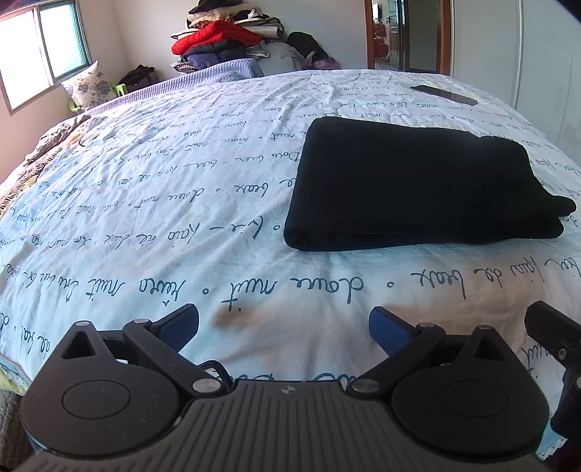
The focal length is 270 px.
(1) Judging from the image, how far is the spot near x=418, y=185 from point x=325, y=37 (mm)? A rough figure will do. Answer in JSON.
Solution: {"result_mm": 2634}
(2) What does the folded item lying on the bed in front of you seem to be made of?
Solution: Fabric
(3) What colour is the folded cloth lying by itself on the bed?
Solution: The folded cloth is black.
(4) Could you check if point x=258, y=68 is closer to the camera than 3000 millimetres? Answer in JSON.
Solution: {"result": true}
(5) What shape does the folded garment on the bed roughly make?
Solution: It is folded into a rough rectangle.
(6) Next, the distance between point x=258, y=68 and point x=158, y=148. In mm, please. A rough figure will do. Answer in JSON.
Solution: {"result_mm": 996}
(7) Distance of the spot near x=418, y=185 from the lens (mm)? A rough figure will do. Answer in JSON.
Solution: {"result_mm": 208}
